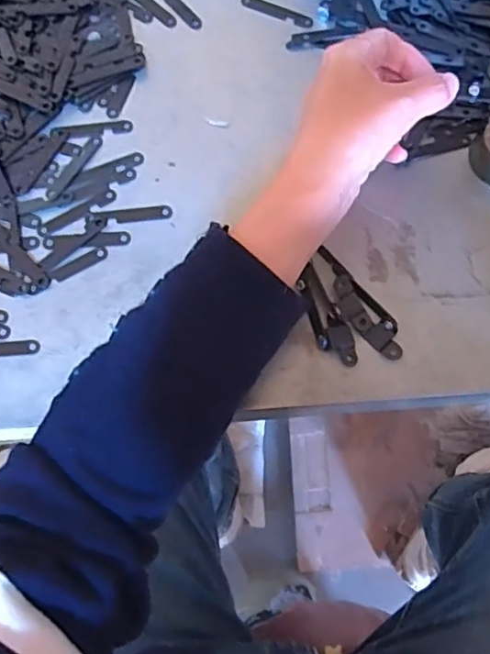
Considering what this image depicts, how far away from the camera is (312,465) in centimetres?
111.9

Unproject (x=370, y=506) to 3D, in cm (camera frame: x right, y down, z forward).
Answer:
(23.9, 34.5, 108.6)

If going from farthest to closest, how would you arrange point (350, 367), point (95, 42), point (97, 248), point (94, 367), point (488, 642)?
point (488, 642)
point (95, 42)
point (97, 248)
point (350, 367)
point (94, 367)

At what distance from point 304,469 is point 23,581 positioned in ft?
3.048

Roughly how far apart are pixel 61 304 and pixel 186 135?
0.439 ft

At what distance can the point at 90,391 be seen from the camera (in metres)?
0.292

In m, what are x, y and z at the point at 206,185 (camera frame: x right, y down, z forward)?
(-0.024, -0.088, 0.377)

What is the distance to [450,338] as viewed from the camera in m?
0.334

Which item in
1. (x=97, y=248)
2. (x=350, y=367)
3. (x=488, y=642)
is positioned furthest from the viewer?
(x=488, y=642)

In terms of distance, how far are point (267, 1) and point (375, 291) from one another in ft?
0.741

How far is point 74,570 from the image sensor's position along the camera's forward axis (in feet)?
0.783

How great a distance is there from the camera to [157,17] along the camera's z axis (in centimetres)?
42.2

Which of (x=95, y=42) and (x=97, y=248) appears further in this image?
(x=95, y=42)

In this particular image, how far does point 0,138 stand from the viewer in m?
0.394

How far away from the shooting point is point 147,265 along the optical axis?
36.5 cm

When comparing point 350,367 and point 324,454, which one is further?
point 324,454

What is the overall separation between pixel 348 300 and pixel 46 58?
10.03 inches

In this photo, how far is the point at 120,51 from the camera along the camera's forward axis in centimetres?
40.9

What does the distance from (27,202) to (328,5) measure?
0.794 ft

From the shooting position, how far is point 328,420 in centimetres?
113.6

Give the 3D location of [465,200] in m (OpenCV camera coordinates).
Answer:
(0.138, -0.079, 0.363)

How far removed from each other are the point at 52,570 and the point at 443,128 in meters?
0.336

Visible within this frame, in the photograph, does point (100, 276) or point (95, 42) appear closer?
point (100, 276)
